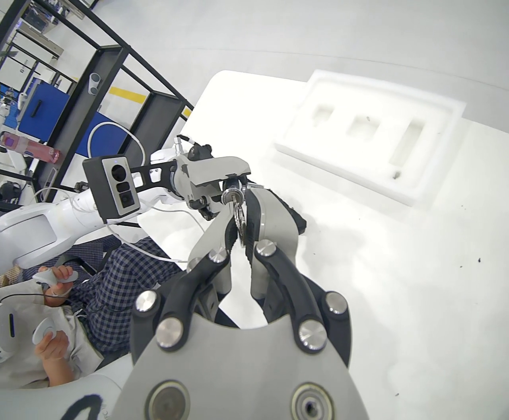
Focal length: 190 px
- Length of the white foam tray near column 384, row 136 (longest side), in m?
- It measures roughly 0.301 m.
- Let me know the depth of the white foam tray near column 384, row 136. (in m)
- 0.355 m.
